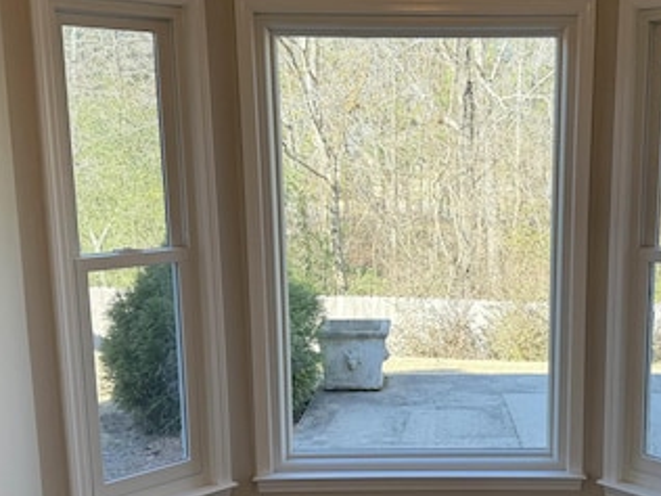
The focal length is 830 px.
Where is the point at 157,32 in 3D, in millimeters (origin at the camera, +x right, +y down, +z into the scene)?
(-597, -757, 3130)

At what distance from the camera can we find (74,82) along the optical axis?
118 inches

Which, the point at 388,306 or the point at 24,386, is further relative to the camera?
the point at 388,306

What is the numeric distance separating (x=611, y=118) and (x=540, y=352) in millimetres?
984

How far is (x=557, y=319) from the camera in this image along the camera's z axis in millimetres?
3226

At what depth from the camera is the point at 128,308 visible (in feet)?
10.3

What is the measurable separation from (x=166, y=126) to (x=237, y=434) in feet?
3.97

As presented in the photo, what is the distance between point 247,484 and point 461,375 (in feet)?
3.23

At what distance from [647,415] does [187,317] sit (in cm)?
183

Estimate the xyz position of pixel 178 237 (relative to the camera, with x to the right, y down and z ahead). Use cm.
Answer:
(-55, -3, 322)

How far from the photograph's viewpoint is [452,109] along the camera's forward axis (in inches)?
129

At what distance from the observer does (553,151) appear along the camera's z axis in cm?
317

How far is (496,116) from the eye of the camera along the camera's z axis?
3.23 m

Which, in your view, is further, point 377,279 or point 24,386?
point 377,279

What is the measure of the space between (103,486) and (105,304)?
67cm

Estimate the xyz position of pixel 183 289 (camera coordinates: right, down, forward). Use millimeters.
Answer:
(-542, 163, 3212)

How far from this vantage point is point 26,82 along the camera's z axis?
2.82m

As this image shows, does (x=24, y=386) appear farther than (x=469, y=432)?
No

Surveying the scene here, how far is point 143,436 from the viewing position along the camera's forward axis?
3.21 meters

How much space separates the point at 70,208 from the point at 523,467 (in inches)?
78.4

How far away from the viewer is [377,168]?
3338 mm
